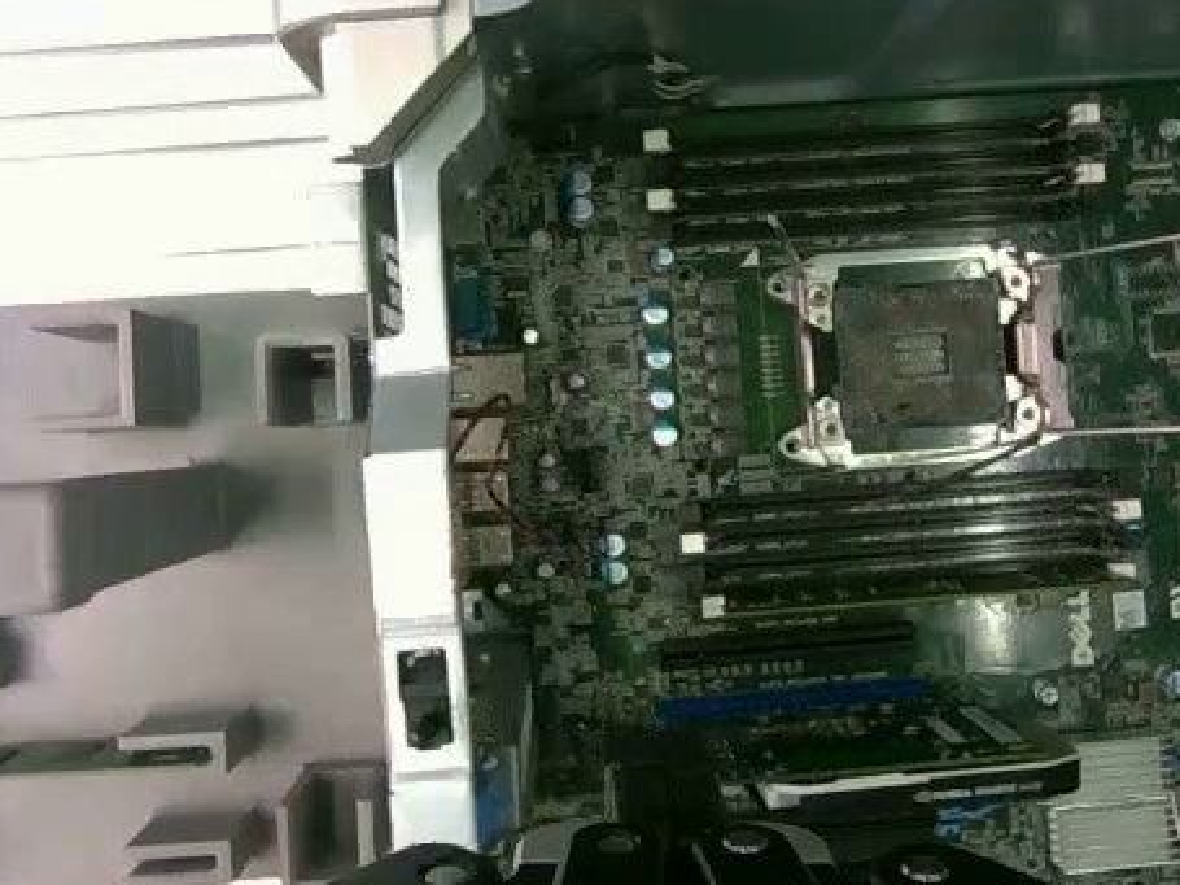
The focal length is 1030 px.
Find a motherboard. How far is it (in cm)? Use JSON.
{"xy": [880, 429], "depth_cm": 35.9}
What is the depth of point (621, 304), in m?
0.360
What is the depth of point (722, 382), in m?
0.353
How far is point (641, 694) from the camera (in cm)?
35.4
